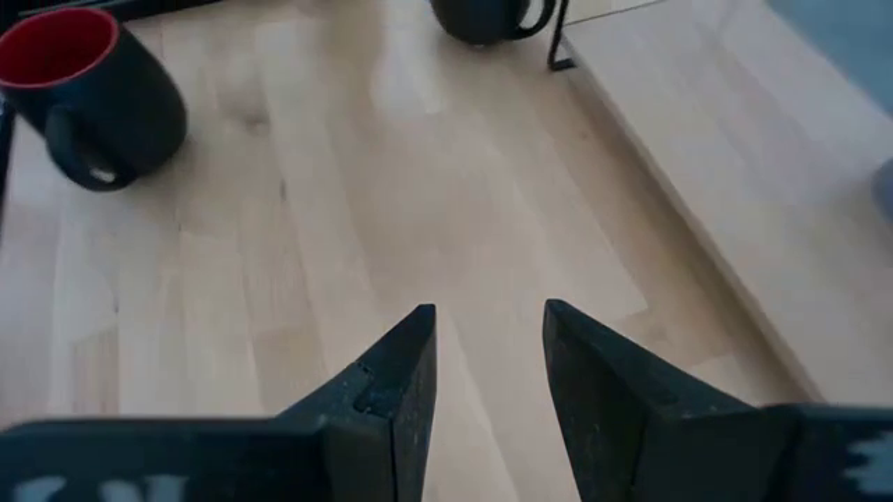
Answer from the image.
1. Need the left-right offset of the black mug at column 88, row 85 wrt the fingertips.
10 inches left.
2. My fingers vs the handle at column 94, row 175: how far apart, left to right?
11 inches left.
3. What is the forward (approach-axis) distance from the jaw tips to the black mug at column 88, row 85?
9 inches.
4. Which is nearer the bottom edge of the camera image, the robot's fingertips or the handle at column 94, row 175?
The robot's fingertips.
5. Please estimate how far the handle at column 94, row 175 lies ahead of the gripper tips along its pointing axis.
9 inches.
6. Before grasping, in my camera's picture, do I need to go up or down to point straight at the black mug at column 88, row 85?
Up.
